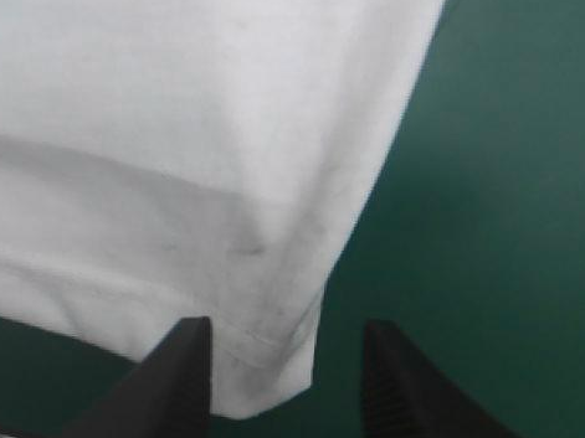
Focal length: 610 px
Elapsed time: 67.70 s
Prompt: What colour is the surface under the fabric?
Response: The surface is dark green.

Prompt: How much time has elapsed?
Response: 67.70 s

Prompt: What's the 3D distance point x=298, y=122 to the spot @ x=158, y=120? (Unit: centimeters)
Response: Going straight from point x=298, y=122 to the spot @ x=158, y=120 covers 3.4 centimeters.

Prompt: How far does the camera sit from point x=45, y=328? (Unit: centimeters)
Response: The depth of point x=45, y=328 is 16.5 centimeters.

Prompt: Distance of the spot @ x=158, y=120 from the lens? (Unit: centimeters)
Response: Measured from the camera, the spot @ x=158, y=120 is 14.6 centimeters away.

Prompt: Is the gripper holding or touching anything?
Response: The fingers are on either side of a corner of the cloth, but they don't appear to be gripping it.

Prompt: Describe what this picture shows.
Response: A piece of white fabric lies on a dark green surface, with two dark, blurry gripper fingers at the bottom edge.

